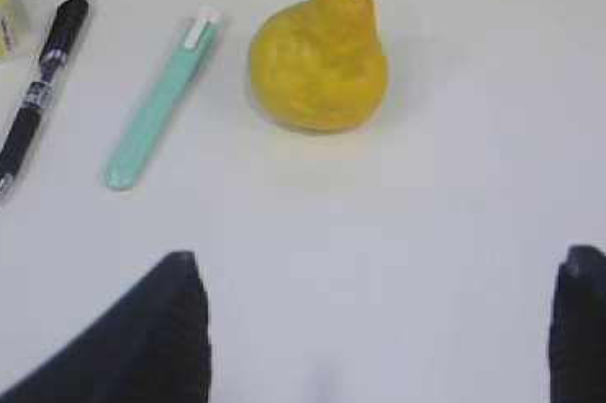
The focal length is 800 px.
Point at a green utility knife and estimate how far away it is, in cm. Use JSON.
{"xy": [146, 130], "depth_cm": 42.0}
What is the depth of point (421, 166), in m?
0.43
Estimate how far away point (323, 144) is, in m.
0.43
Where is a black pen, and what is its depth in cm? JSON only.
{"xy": [71, 15], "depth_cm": 46.3}
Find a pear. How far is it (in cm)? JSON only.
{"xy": [318, 59], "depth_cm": 39.7}
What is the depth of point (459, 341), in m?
0.37
